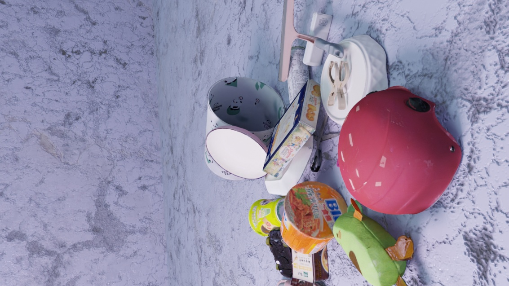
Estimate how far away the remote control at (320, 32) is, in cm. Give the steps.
Edge pixels: (323, 13), (311, 66)
Real size parallel to the image plane ≈ 13.1 cm
Size in pixels = √((323 − 311)² + (66 − 13)²) = 54 px
Focal length ≈ 410 px
Depth = focal length × real size / size in pixels = 410 × 13.1 / 54 = 99.5 cm
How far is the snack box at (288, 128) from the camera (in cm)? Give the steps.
Edge pixels: (319, 85), (264, 172)
Real size parallel to the image plane ≈ 24.6 cm
Size in pixels = √((319 − 264)² + (172 − 85)²) = 103 px
Depth = focal length × real size / size in pixels = 410 × 24.6 / 103 = 97.9 cm
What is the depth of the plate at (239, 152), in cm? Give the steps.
Edge pixels: (205, 139), (266, 173)
Real size parallel to the image plane ≈ 18.8 cm
Size in pixels = √((266 − 205)² + (173 − 139)²) = 70 px
Depth = focal length × real size / size in pixels = 410 × 18.8 / 70 = 110.1 cm
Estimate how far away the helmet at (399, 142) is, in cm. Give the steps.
Edge pixels: (399, 85), (399, 214)
Real size parallel to the image plane ≈ 22.7 cm
Size in pixels = 214 − 85 = 129 px
Depth = focal length × real size / size in pixels = 410 × 22.7 / 129 = 72.1 cm
